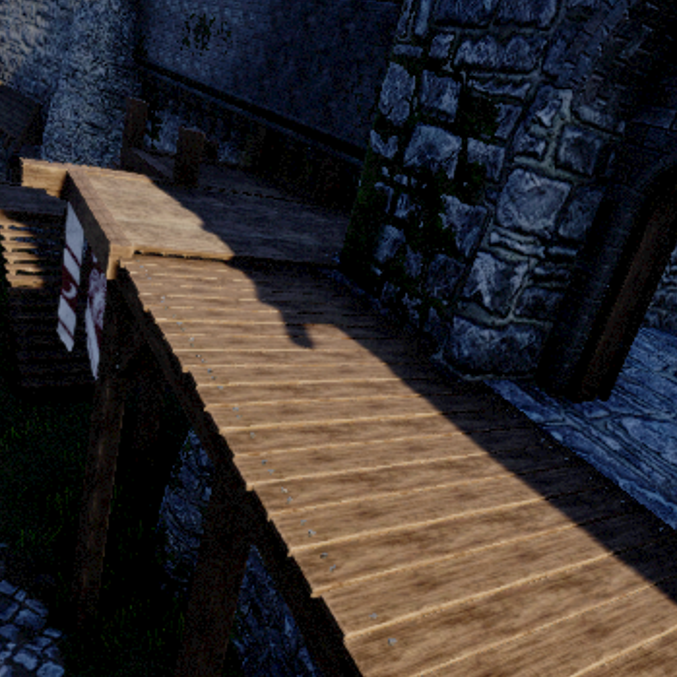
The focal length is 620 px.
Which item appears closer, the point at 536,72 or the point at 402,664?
the point at 402,664

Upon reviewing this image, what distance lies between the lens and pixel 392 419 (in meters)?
5.28

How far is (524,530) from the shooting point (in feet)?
13.8

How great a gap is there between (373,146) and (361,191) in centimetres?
60

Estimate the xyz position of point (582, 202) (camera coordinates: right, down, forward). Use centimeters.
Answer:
(244, -134, 593)

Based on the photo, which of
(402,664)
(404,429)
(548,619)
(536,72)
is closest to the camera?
(402,664)

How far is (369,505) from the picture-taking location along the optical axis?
411 cm

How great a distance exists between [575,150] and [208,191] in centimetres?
750

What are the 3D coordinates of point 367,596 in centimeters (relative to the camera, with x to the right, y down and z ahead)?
(17, 140, 336)

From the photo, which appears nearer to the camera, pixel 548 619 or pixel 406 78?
pixel 548 619

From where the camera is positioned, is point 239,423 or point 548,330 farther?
point 548,330

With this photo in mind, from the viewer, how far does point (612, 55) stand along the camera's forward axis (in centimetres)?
517

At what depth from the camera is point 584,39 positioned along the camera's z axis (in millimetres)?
5201

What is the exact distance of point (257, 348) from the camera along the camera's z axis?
6.00 m

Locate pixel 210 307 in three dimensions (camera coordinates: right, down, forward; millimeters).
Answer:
(-1301, -324, 6666)

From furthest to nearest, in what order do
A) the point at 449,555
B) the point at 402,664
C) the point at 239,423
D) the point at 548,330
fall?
the point at 548,330
the point at 239,423
the point at 449,555
the point at 402,664

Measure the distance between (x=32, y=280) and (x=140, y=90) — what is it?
1008 centimetres

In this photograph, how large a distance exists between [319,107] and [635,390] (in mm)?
8951

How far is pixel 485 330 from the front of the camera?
614 centimetres

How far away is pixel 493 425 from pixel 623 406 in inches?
80.2

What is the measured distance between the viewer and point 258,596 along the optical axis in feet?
28.4

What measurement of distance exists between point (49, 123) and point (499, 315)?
21507 millimetres

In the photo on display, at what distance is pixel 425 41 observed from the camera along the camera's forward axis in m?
7.27
